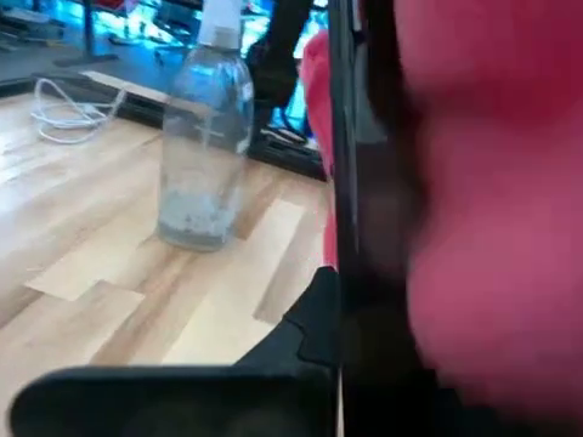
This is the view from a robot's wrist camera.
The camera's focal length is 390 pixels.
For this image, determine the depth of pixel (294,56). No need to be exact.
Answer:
Around 0.56m.
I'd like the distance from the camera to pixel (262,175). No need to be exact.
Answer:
Around 0.60m.
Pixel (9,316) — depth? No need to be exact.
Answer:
Around 0.30m.
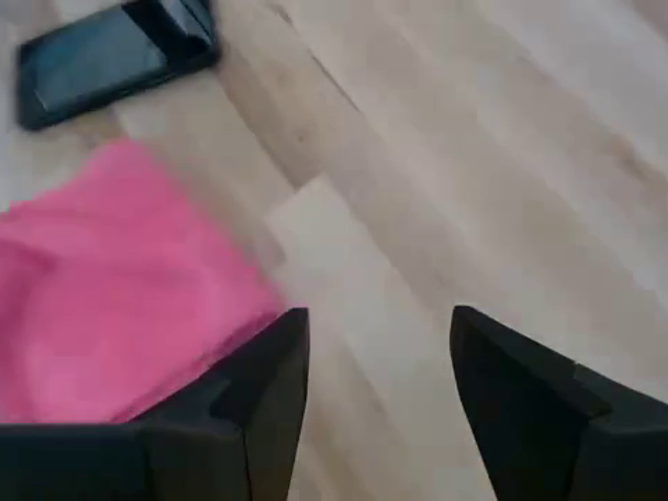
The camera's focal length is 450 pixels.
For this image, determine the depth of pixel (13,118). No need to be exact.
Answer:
Around 0.32m.
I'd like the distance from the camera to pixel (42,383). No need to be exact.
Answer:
Around 0.24m.
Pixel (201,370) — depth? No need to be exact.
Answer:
Around 0.23m.
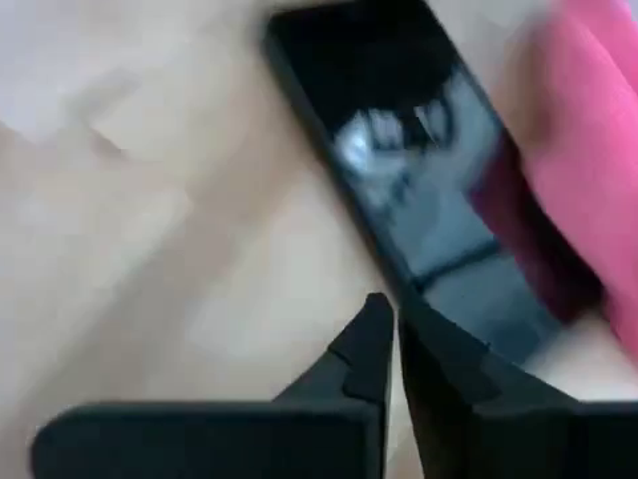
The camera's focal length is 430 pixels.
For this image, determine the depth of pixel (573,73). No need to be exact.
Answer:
Around 0.17m.
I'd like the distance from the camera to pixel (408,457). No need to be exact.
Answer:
Around 0.13m.
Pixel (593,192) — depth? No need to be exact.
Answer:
Around 0.16m.
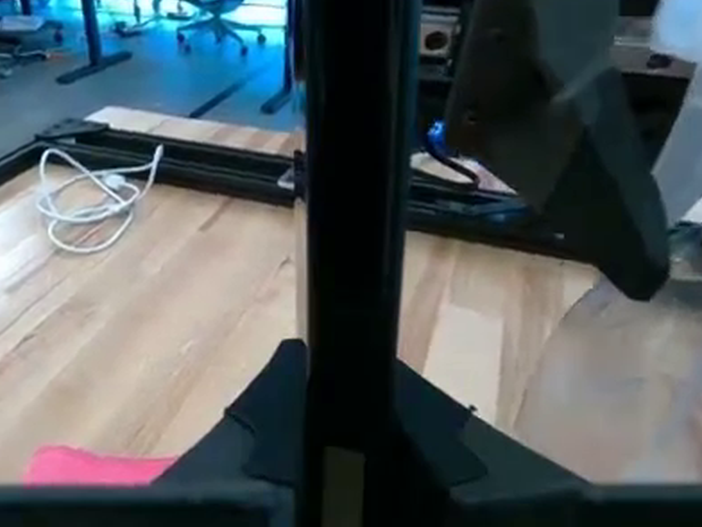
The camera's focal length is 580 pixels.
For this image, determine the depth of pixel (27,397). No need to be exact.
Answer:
Around 0.35m.
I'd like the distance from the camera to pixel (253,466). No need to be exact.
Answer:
Around 0.06m.
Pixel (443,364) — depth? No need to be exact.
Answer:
Around 0.41m.
